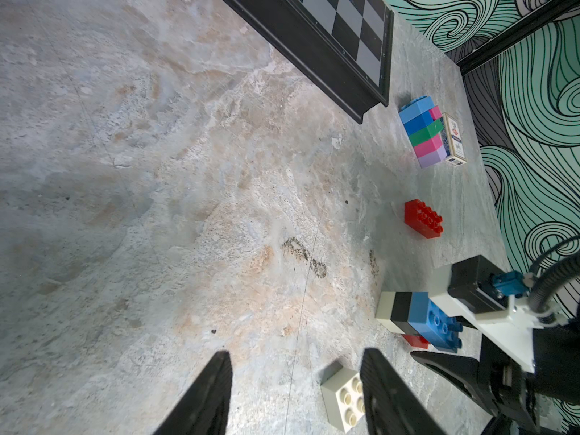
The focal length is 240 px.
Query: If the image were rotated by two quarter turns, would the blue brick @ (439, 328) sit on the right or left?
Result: Left.
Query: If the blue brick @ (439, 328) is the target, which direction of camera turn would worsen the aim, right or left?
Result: Left.
